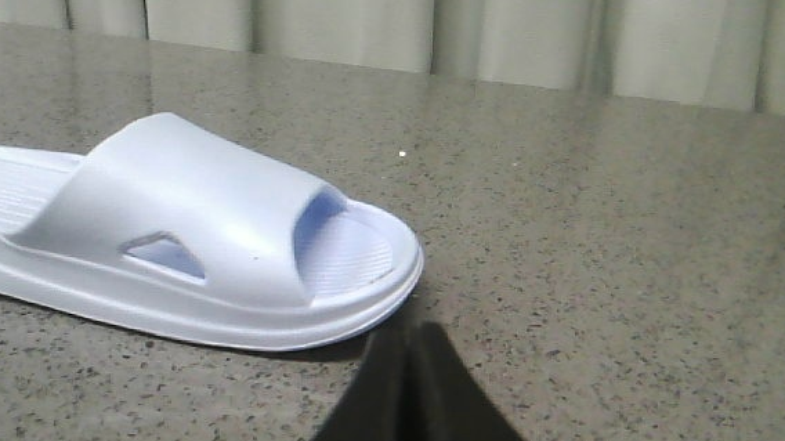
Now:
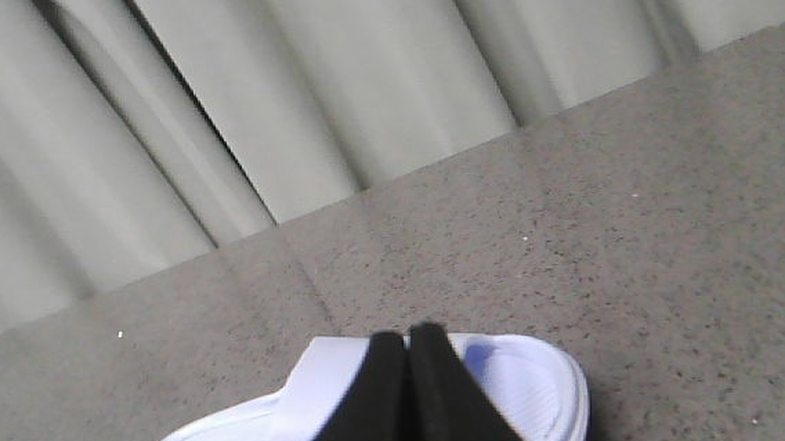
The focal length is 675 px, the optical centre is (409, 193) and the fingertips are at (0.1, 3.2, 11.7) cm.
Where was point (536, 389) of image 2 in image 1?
[371, 253]
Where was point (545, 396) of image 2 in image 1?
[379, 259]
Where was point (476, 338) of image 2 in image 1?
[331, 191]
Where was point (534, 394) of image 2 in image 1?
[366, 256]
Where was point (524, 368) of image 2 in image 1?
[367, 235]
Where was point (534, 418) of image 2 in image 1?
[358, 272]
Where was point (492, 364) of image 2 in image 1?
[333, 223]
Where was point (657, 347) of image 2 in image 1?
[487, 274]
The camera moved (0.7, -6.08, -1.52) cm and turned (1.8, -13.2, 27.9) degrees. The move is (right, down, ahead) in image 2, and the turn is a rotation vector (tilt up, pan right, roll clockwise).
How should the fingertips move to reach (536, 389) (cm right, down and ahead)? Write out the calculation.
In image 1: (371, 253)
Lens distortion: small
Without the rotation = (371, 253) rotated by (-1.8, 13.2, -27.9) degrees = (560, 248)
Disparity in y = 248 − 389 = -141 px
Pixels from centre = 248 − 193 = 55 px
Depth = (focal length × move down − pixels from centre × move ahead) / disparity = (675 × (-6.08) − 55 × (-1.52)) / (-141) = (-4104 − (-83.6)) / (-141) = -4020.4 / (-141) = 28.5 cm
Right of the camera = (x − centre x) × depth / focal length = (536 − 409) × 28.5 / 675 = 5.4 cm
Down from the camera = (y − centre y) × depth / focal length = (389 − 193) × 28.5 / 675 = 8.3 cm
Offset = (right, down, depth) − fingertips = (5.4, 8.3, 28.5) − (0.1, 3.2, 11.7) = (5.3, 5.1, 16.8) cm
If I closed now, would that point be between the fingertips? no
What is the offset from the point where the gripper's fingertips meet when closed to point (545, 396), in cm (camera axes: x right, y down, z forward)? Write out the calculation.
In image 1: (379, 259)
Lens distortion: small
Without the rotation = (379, 259) rotated by (-1.8, 13.2, -27.9) degrees = (571, 250)
Disparity in y = 250 − 396 = -146 px
Pixels from centre = 250 − 193 = 57 px
Depth = (focal length × move down − pixels from centre × move ahead) / disparity = (675 × (-6.08) − 57 × (-1.52)) / (-146) = (-4104 − (-86.64)) / (-146) = -4017.36 / (-146) = 27.5 cm
Right of the camera = (x − centre x) × depth / focal length = (545 − 409) × 27.5 / 675 = 5.5 cm
Down from the camera = (y − centre y) × depth / focal length = (396 − 193) × 27.5 / 675 = 8.3 cm
Offset = (right, down, depth) − fingertips = (5.5, 8.3, 27.5) − (0.1, 3.2, 11.7) = (5.4, 5.1, 15.8) cm
If I closed now, would that point be between the fingertips? no
